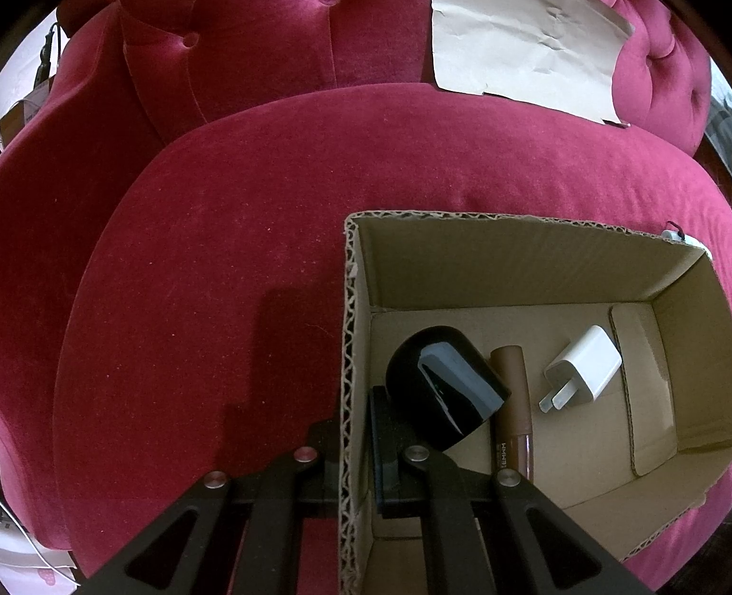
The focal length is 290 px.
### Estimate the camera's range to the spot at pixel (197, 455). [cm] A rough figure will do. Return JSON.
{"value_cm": 12}

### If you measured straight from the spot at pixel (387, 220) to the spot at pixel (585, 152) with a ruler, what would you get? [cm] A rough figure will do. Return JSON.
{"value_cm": 28}

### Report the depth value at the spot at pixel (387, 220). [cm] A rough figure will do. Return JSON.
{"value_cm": 9}

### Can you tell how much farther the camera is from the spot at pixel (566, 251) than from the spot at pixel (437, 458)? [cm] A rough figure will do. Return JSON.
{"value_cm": 3}

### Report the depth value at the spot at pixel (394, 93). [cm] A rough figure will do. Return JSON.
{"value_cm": 26}

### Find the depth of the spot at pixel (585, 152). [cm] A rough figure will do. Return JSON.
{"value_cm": 21}

